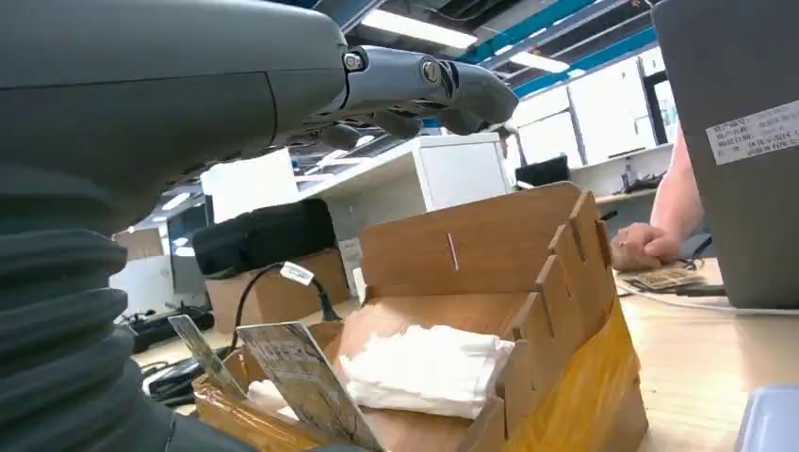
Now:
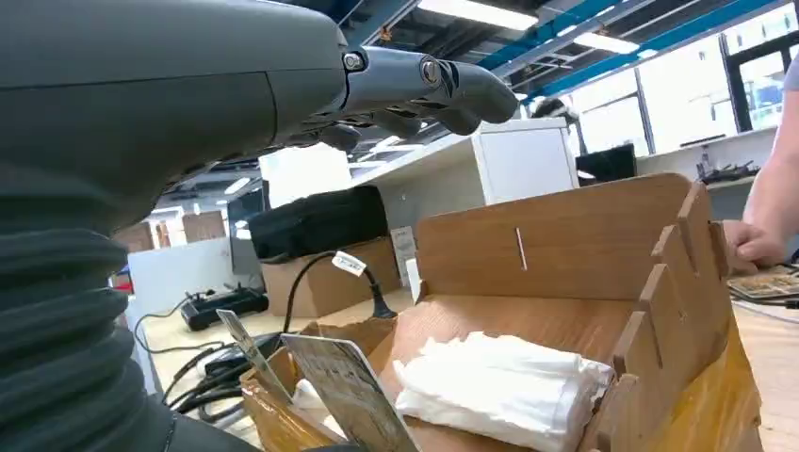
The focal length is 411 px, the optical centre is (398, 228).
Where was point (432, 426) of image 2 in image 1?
[376, 410]
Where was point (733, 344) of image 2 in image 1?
[616, 319]
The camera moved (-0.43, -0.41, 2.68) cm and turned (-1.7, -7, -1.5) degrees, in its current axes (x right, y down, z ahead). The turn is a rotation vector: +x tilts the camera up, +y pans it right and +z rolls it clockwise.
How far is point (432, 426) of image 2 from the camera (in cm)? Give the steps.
Match in image 1: (376, 410)
Lens distortion: small
Corrected for the turn = (376, 410) rotated by (1.7, 7, 1.5) degrees = (422, 396)
Disparity in y = 396 - 426 = -30 px
Pixels from centre = 396 - 228 = 168 px
Depth = (focal length * move down - pixels from centre * move ahead) / disparity = (411 * (-0.41) - 168 * 2.68) / (-30) = (-168.51 - 450.24) / (-30) = -618.75 / (-30) = 20.6 cm
